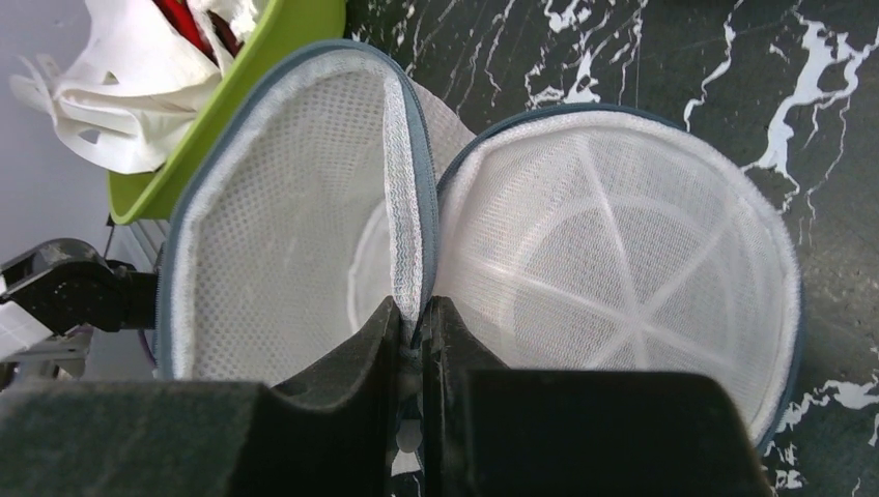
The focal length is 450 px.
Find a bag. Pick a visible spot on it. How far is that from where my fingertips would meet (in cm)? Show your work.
Where the fingertips would meet: pixel (415, 305), depth ≈ 14.9 cm
Bag: pixel (596, 237), depth ≈ 16.5 cm
Ahead = object depth - fingertip depth = 16.5 - 14.9 = 1.6 cm
Right of the fingertips ≈ 6.6 cm
Down from the fingertips ≈ -2.3 cm
Total distance = sqrt(ahead^2 + right^2 + down^2) = sqrt(1.6^2 + 6.6^2 + (-2.3)^2) = 7.2 cm
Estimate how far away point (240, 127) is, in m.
0.193
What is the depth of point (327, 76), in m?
0.182
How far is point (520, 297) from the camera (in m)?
0.160
